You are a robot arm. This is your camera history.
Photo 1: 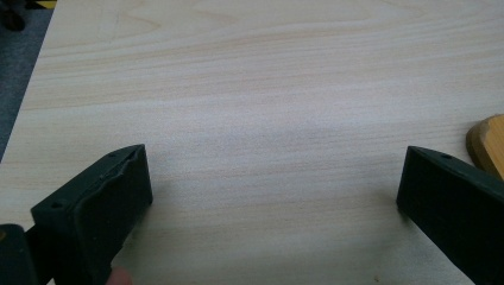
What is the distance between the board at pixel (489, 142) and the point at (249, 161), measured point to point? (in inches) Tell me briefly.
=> That's roughly 3.5in.
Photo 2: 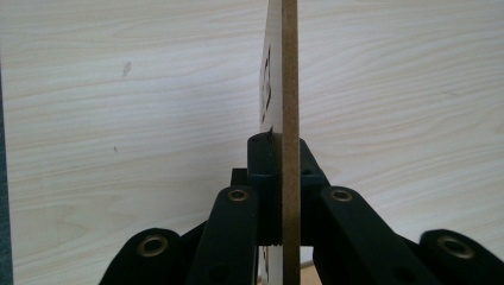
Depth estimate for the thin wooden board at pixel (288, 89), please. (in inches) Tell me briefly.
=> The depth is 2.9in.
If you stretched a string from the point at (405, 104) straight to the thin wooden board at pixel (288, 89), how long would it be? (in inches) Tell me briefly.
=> Straight line: 10.7in.
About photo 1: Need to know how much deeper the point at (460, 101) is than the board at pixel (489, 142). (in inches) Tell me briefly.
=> Close to 0.9in.
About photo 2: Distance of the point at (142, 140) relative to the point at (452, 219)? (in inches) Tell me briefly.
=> approx 12.9in
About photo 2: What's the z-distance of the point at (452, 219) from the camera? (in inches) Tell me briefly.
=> Depth: 10.6in.
